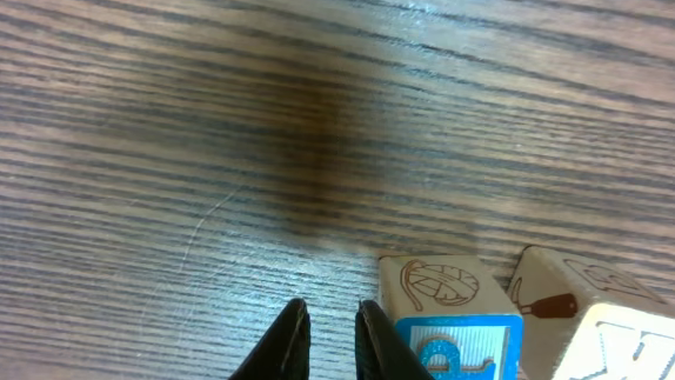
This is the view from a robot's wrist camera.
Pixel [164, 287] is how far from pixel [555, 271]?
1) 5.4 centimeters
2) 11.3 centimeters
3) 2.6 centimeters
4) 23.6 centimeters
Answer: 2)
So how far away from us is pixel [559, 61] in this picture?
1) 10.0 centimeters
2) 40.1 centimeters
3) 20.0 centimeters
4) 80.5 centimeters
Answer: 1)
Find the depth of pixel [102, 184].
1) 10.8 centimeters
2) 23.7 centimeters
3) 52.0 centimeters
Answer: 1)
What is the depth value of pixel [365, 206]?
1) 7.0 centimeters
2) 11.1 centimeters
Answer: 2)
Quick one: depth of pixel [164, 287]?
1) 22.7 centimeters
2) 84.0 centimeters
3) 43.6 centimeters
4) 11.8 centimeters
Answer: 4)
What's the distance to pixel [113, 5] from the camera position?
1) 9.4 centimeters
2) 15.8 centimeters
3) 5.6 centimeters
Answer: 1)
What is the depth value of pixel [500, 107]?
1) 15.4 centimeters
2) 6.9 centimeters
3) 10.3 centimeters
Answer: 3)
